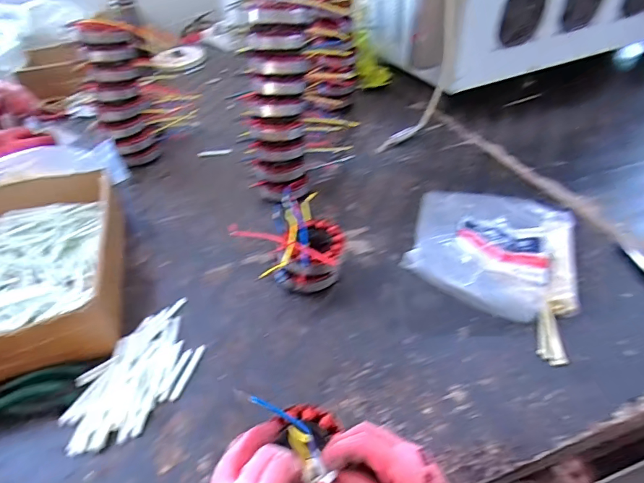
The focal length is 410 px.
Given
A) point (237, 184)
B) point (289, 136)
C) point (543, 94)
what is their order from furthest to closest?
point (543, 94), point (237, 184), point (289, 136)

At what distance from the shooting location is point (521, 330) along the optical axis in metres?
0.497

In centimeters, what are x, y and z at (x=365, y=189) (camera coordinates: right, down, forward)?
(7.4, -9.2, 72.3)

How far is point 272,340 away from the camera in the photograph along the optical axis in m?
0.493

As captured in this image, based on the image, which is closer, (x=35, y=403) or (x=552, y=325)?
(x=35, y=403)

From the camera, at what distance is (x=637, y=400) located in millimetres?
434

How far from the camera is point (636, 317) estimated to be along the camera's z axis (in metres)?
0.505

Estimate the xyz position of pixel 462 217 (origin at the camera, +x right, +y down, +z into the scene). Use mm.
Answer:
(208, -36, 627)

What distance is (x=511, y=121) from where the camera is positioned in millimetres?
900

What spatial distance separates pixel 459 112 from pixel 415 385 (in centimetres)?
65.6

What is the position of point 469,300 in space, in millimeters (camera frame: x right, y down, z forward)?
(173, 70, 498)

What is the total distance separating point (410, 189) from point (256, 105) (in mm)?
297

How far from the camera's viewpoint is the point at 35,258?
1.894 ft

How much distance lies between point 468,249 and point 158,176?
582 mm

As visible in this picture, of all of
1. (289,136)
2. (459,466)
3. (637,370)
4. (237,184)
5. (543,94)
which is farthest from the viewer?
(543,94)

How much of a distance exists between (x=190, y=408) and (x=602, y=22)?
3.712ft

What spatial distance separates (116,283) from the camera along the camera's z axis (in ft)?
1.672

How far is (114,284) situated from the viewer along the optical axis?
497 millimetres

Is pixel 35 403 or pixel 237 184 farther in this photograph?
pixel 237 184

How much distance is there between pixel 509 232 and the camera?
602 mm

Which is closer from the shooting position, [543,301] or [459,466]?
[459,466]

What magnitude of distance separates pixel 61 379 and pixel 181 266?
21.4 cm

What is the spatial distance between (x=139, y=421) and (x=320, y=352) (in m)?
0.208
